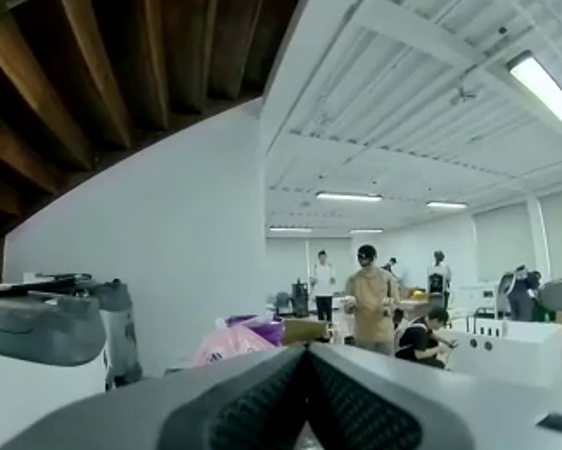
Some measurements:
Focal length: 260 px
How far apart are the point at (x=427, y=113) and the point at (x=232, y=23) in real space, point to point?
I'd say 1.96 metres.

Is the point at (x=253, y=220) further back in the scene than the point at (x=114, y=118)?
Yes.

The point at (x=427, y=113) or the point at (x=498, y=82), farther from camera?
The point at (x=427, y=113) is further.

distance from camera to the point at (x=232, y=23)?
I'd say 1.11 metres.

Taking the point at (x=153, y=142) as the closer one, how much farther is the point at (x=538, y=189)?
Approximately 2.17 metres.

What distance separates the point at (x=253, y=220) from the point at (x=114, y=118)?
roughly 1.06 metres

Estimate how far the point at (x=153, y=142) lies from the point at (x=498, y=82) in the physical scene.
About 2.45 metres.

